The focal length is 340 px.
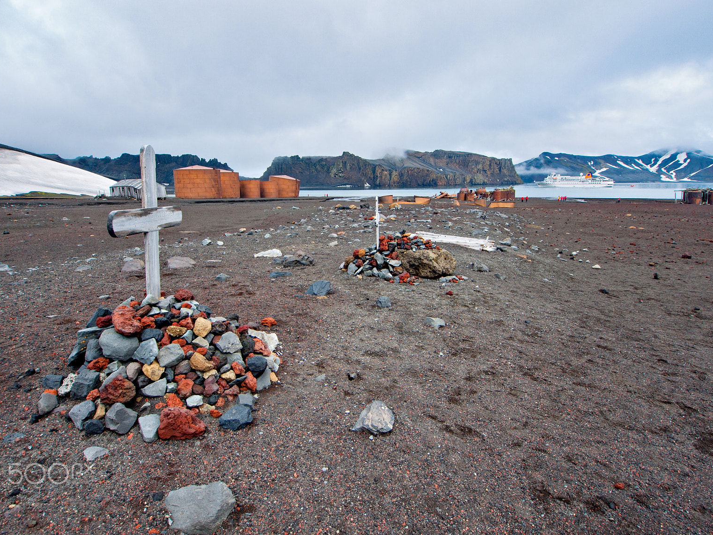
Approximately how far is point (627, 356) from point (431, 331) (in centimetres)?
209

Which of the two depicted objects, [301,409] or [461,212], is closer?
[301,409]

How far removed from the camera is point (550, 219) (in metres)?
18.9

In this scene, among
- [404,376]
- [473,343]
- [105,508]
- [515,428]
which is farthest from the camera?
[473,343]

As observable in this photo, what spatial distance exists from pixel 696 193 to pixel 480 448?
132 ft

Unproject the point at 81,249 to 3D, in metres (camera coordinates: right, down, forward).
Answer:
(-6.93, -0.46, 8.61)

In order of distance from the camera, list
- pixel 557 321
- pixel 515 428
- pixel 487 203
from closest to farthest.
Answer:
pixel 515 428 < pixel 557 321 < pixel 487 203

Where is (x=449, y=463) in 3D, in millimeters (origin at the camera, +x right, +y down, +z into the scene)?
(587, 1235, 2182)

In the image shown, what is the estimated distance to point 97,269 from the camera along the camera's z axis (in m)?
6.43

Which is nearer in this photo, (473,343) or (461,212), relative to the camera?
(473,343)

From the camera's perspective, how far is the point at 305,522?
1773 mm

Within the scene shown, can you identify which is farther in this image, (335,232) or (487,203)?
(487,203)

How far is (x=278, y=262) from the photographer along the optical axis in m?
7.50

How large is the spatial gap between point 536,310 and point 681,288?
374 cm

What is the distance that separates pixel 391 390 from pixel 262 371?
1.12 meters

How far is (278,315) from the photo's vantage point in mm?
4436

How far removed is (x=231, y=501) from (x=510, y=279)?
6330mm

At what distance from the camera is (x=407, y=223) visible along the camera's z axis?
46.5 ft

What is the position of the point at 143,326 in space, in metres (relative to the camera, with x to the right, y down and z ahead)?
(-1.76, 0.49, 2.83)

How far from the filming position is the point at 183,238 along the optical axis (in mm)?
11038

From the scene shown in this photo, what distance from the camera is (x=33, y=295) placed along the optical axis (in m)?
4.68

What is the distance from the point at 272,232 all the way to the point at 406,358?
960 centimetres

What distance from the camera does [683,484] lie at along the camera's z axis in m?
2.07
